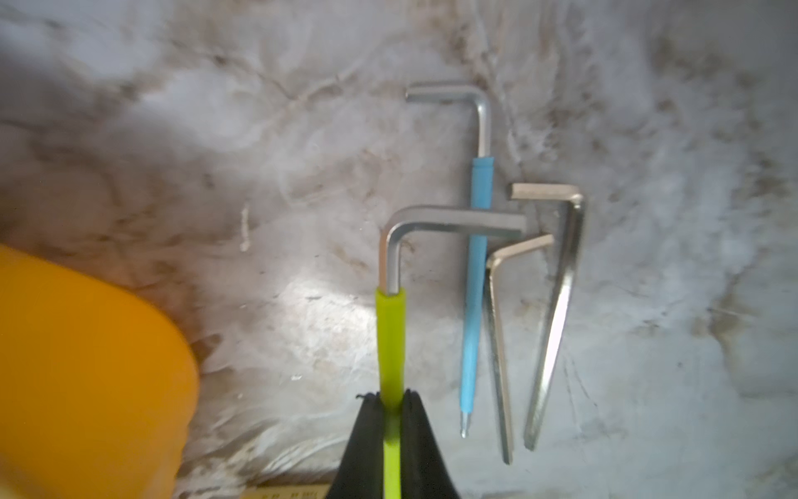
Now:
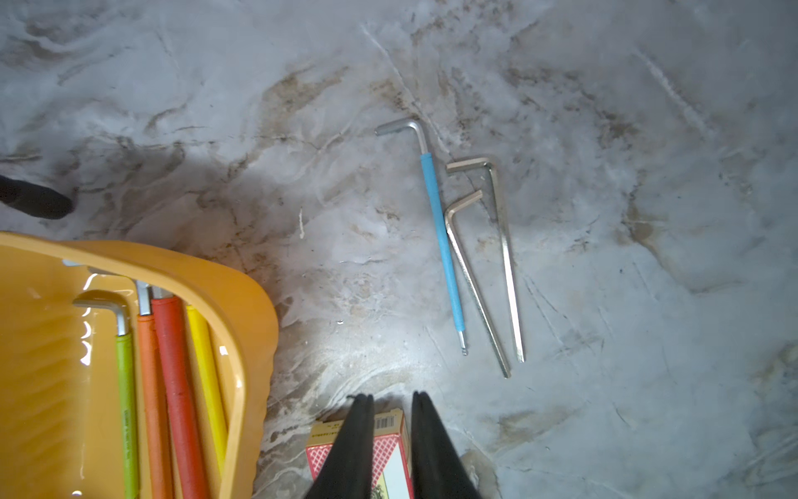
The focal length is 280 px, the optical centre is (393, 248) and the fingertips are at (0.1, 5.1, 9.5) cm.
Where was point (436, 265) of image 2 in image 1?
[454, 323]
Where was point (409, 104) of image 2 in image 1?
[476, 54]
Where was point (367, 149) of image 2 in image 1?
[384, 122]
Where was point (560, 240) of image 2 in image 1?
[626, 318]
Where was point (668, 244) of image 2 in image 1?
[745, 343]
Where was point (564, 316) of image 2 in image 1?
[594, 404]
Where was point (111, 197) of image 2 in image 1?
out of view
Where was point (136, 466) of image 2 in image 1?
out of view
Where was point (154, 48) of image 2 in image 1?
out of view
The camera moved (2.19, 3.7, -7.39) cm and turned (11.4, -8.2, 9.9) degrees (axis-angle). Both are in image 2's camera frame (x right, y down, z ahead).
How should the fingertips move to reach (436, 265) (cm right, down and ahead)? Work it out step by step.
Same point in image 1: (454, 323)
Lens distortion: small
Without the rotation = (454, 323) rotated by (-11.4, 8.2, -9.9) degrees = (523, 375)
Disparity in y = 375 − 265 = 110 px
Pixels from centre = 375 − 248 = 127 px
Depth = (focal length × move down − pixels from centre × move ahead) / disparity = (280 × 3.7 − 127 × (-7.39)) / 110 = (1036 − (-938.53)) / 110 = 1974.53 / 110 = 18.0 cm
Right of the camera = (x − centre x) × depth / focal length = (436 − 393) × 18.0 / 280 = 2.8 cm
Down from the camera = (y − centre y) × depth / focal length = (265 − 248) × 18.0 / 280 = 1.1 cm
Offset = (right, down, depth) − fingertips = (2.8, 1.1, 18.0) − (0.1, 5.1, 9.5) = (2.7, -4.0, 8.5) cm
Would closing now pinch that exact spot? no
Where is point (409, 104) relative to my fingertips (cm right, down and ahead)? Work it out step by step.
Same point in image 1: (476, 54)
Lens distortion: small
Without the rotation = (476, 54) rotated by (-11.4, 8.2, -9.9) degrees = (481, 108)
Disparity in x = 481 − 409 = 72 px
Pixels from centre = 481 − 393 = 88 px
Depth = (focal length × move right − pixels from centre × move ahead) / disparity = (280 × 2.19 − 88 × (-7.39)) / 72 = (613.2 − (-650.32)) / 72 = 1263.52 / 72 = 17.5 cm
Right of the camera ≈ 1.0 cm
Down from the camera ≈ -8.4 cm
Offset = (right, down, depth) − fingertips = (1.0, -8.4, 17.5) − (0.1, 5.1, 9.5) = (0.9, -13.5, 8.0) cm
Would closing now pinch that exact spot? no
